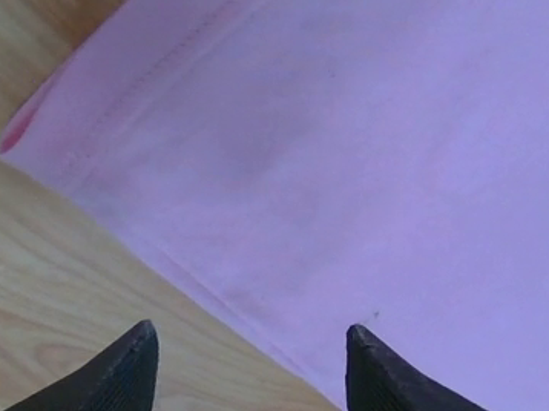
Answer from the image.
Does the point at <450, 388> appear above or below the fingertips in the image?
below
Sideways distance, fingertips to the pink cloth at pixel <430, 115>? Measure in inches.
2.1 inches right
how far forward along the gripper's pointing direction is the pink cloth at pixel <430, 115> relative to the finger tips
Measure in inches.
2.7 inches
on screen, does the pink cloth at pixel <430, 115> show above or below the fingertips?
above
